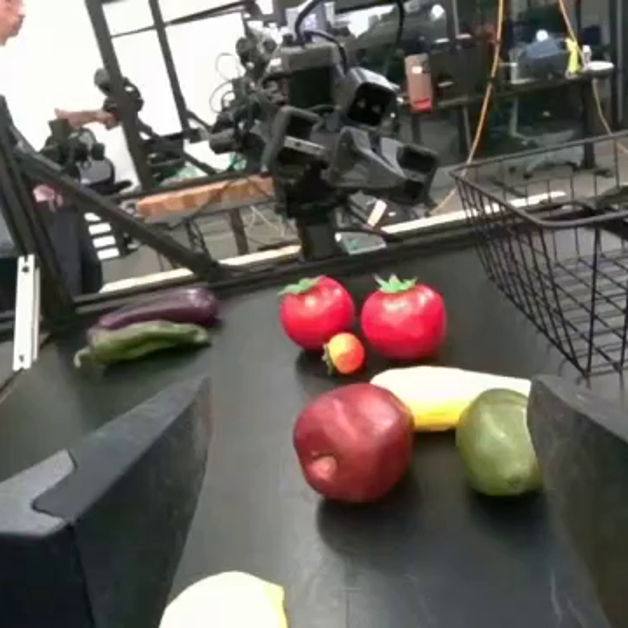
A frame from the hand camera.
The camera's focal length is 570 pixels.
(1) On the horizontal interval spanning the centers of the eggplant at pixel 184,304 and the red tomato at pixel 405,307, which end, right or left, is the red tomato at pixel 405,307 at?
Solution: right
(2) Would the NumPy slice img[:, :img.shape[1] // 2] include the avocado at pixel 494,436?
Solution: no
(3) First claim: the red tomato at pixel 405,307 is nearer the camera than the dark red apple at pixel 354,426. Second claim: the dark red apple at pixel 354,426 is nearer the camera than the red tomato at pixel 405,307. Which is true, the first claim or the second claim?
Solution: the second claim
(4) From the camera's view, is it untrue that the avocado at pixel 494,436 is not to the left of the eggplant at pixel 184,304?
Solution: no
(5) If you spun the picture half a turn, which of the red tomato at pixel 405,307 or the avocado at pixel 494,436 would sit lower in the frame?
Solution: the red tomato
